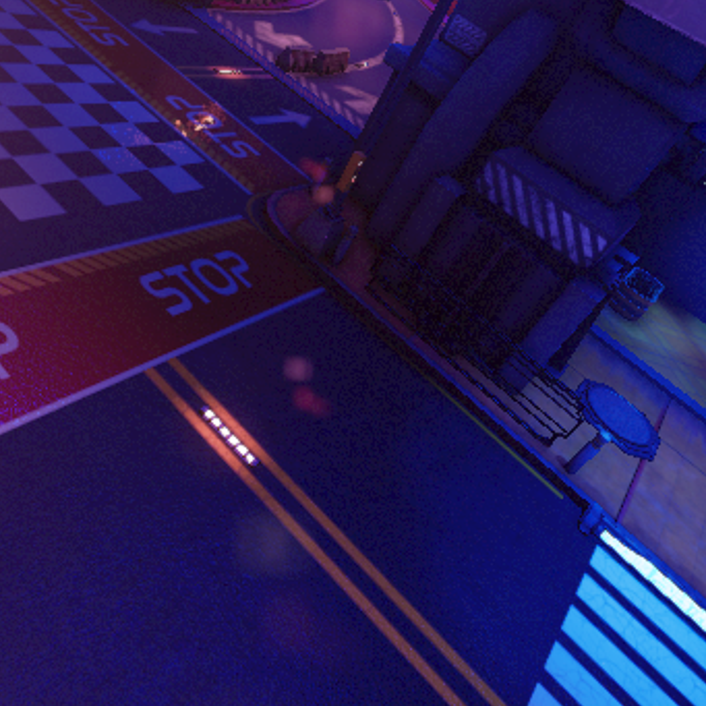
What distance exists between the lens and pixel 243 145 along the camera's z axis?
56.2 feet

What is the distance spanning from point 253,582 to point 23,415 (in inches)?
145

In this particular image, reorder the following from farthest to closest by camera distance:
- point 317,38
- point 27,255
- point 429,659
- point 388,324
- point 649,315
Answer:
point 317,38
point 649,315
point 388,324
point 27,255
point 429,659

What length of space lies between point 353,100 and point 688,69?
15109mm

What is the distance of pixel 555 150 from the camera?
12856mm

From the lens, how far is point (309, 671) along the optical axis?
8.24 m

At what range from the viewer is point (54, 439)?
861 centimetres

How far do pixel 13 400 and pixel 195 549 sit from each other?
10.2 ft

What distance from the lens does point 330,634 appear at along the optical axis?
28.5 ft

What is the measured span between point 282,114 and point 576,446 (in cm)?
1292

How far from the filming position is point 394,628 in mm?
9203

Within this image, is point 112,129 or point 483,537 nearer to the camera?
point 483,537

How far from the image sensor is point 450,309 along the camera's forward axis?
47.1 feet

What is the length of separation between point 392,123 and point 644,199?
6.50 metres

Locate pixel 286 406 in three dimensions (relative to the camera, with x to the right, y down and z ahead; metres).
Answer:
(-1.12, 0.82, 11.07)

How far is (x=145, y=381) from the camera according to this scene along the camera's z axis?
9999 mm

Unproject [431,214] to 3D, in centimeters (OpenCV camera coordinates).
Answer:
(163, -296, 1374)

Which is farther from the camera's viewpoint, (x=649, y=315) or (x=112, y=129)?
(x=649, y=315)

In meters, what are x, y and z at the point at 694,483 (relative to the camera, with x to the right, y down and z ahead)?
(7.21, 2.65, 15.06)

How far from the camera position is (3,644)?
6844mm

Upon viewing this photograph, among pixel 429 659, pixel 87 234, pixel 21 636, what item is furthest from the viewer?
pixel 87 234

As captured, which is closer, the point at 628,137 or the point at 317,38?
the point at 628,137

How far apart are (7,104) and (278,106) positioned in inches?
353
